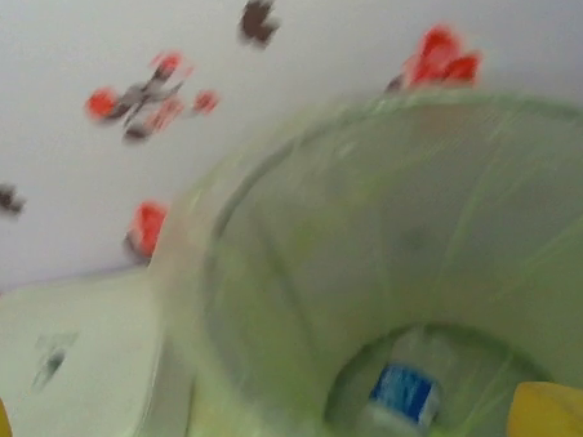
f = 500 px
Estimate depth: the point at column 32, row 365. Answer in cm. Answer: About 51.7 cm
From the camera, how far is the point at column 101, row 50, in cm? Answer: About 42.1 cm
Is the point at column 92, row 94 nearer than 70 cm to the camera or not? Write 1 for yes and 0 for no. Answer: 1
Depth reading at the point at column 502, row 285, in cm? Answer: About 44.2 cm
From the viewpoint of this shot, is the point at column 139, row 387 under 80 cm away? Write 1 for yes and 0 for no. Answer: 1
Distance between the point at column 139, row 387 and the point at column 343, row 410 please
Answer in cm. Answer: About 19.8 cm
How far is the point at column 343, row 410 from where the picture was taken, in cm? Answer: About 49.3 cm
